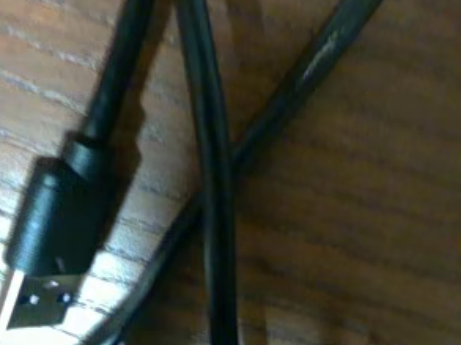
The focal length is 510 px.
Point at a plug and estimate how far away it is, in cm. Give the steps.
Pixel: (57, 233)
Endpoints: (15, 225), (95, 252)
Apparent size = sqrt((95 - 15)^2 + (252 - 225)^2) = 84 px
Actual size: about 1.4 cm
Distance = focal length * actual size / apparent size = 510 * 1.4 / 84 = 8.5 cm
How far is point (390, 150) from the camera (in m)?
0.088
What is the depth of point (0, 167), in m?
0.089
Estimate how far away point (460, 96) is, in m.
0.086
